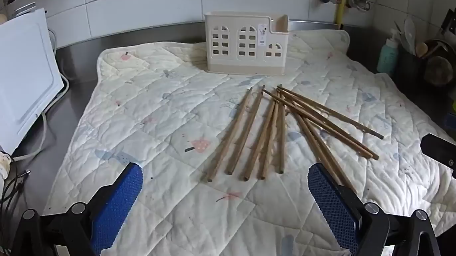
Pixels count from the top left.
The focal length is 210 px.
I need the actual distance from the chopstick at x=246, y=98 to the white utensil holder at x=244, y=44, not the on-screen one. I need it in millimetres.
139mm
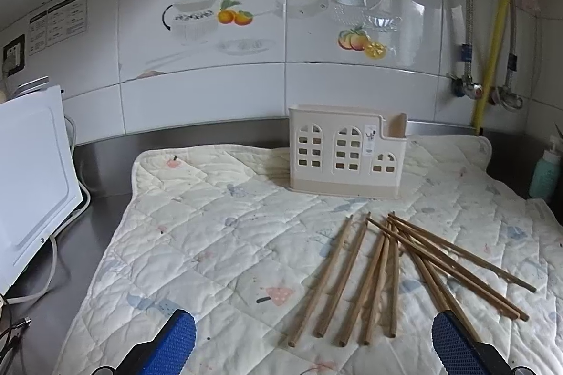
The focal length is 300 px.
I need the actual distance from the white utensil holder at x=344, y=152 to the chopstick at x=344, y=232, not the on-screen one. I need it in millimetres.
146mm
